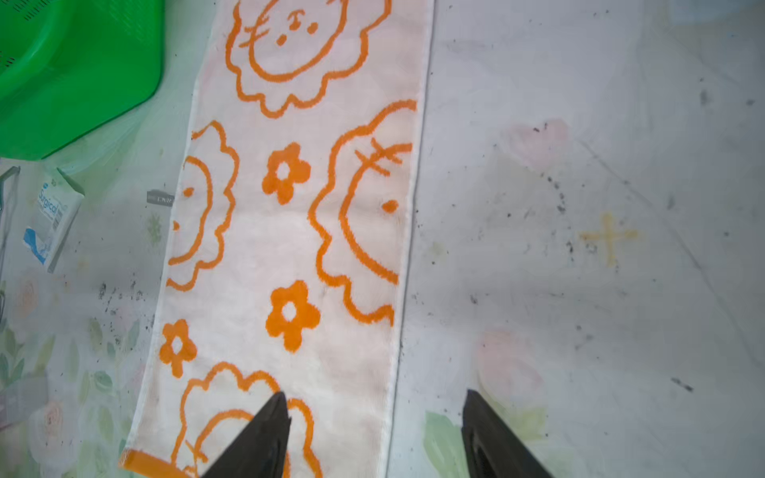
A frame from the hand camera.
Should the operator aim the camera further right or left to frame the basket near (81, 50) in the middle? left
In the camera's view, which way, right or left, should the grey tag near (157, 196) be pushed to move it away from the gripper? left
